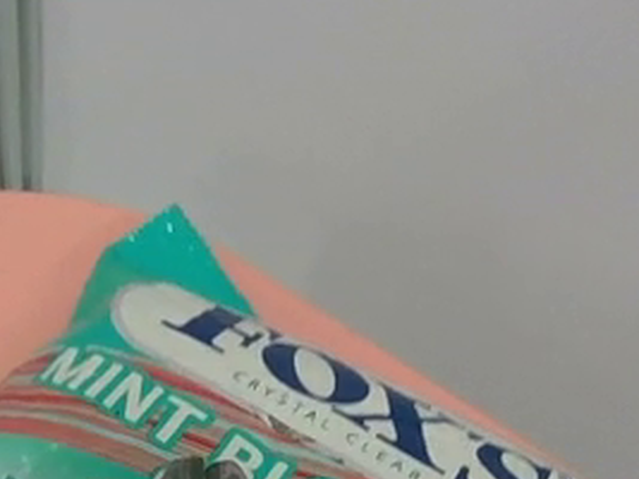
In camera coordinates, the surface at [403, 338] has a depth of 58 centimeters.
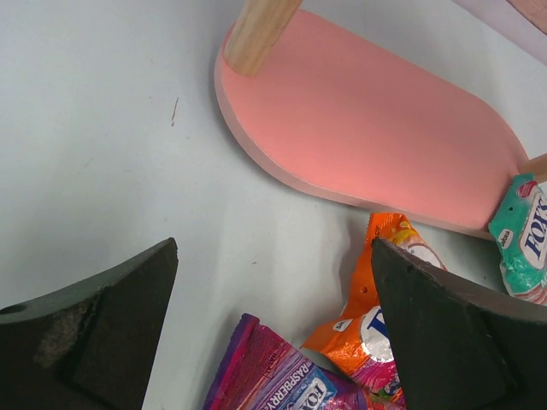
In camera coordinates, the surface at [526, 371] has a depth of 6 centimeters.
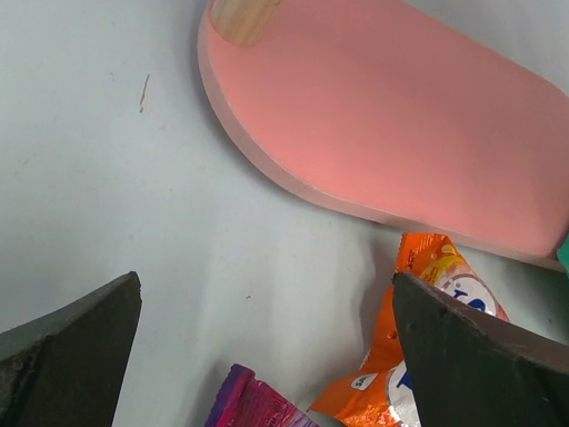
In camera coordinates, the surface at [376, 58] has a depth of 29 centimeters.
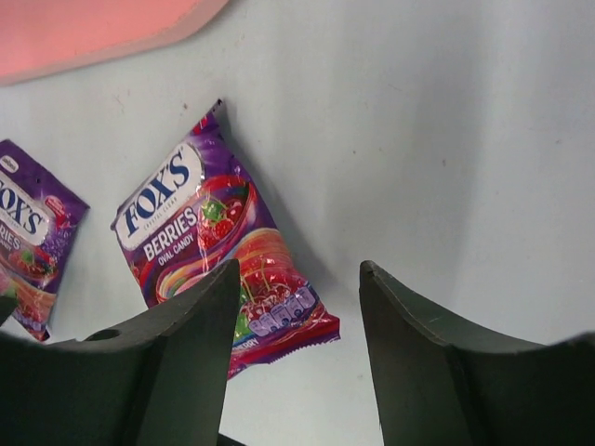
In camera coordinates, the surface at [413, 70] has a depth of 17 centimeters.
